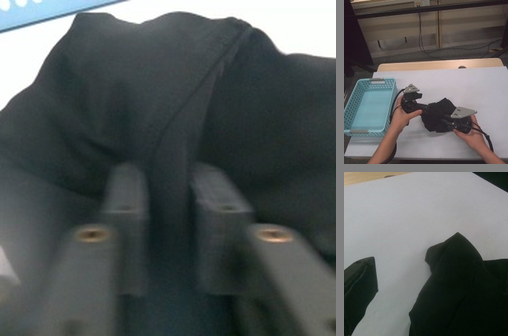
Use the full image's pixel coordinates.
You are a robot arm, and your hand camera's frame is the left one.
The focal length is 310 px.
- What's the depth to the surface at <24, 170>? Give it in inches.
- Approx. 5.0 inches.
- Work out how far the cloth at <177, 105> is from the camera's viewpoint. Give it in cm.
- Approx. 11.5 centimeters.
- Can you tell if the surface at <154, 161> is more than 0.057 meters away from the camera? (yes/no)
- Yes.
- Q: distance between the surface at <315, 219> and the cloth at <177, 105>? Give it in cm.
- Approx. 6.1 centimeters.
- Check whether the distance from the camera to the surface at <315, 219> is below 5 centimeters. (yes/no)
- No.
